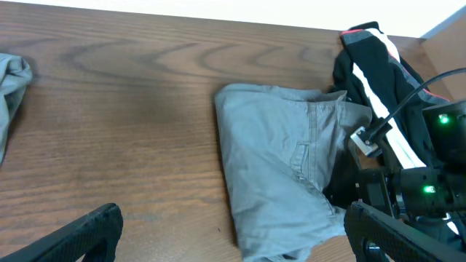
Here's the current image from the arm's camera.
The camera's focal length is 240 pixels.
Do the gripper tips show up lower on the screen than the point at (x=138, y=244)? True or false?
False.
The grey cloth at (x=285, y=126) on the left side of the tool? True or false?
False.
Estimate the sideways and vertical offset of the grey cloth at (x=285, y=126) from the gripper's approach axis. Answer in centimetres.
8.2 cm to the right / 9.0 cm down.
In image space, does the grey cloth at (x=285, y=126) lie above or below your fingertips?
Above.
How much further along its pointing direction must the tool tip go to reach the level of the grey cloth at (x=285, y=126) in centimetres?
27.7 cm.
